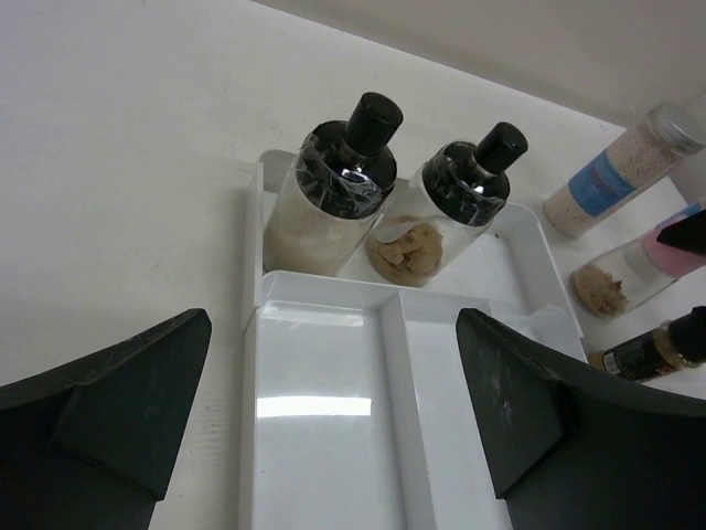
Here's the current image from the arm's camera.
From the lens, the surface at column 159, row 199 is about 31.2 cm away.
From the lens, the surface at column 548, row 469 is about 8.1 cm away.
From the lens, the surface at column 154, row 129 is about 34.3 cm away.
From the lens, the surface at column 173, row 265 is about 28.9 cm away.
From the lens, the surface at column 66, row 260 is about 26.4 cm away.
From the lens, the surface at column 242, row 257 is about 31.3 cm away.
